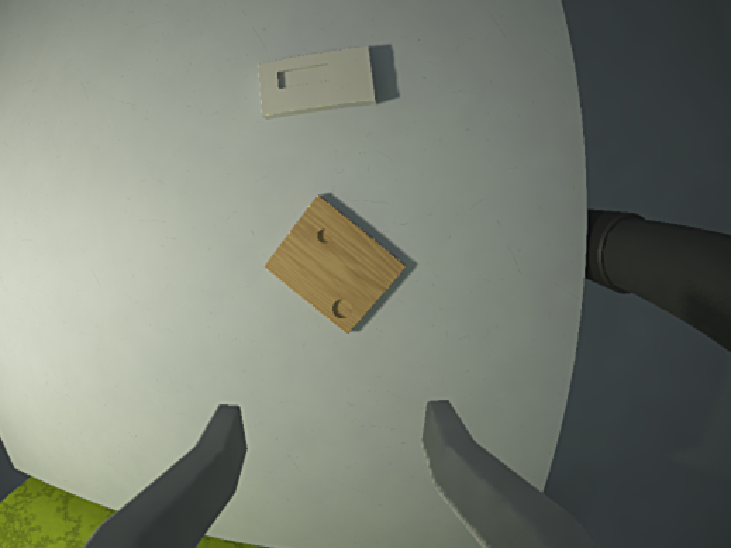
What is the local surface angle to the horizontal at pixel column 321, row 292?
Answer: 0°
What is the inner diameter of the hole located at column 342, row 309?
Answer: 0.8 in
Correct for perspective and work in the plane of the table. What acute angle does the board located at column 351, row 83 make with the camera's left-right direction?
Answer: 5°
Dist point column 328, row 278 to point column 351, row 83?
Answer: 7.7 in
